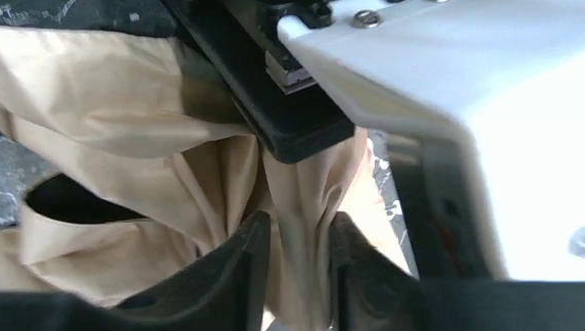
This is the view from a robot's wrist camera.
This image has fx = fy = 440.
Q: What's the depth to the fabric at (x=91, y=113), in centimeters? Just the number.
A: 14.9
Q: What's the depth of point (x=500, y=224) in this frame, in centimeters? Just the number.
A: 6.1
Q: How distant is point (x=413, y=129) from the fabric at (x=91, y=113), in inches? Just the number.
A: 4.6
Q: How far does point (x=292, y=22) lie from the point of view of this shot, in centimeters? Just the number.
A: 9.2
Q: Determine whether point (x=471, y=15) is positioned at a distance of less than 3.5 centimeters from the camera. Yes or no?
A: no
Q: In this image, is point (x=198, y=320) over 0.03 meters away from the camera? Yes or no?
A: yes
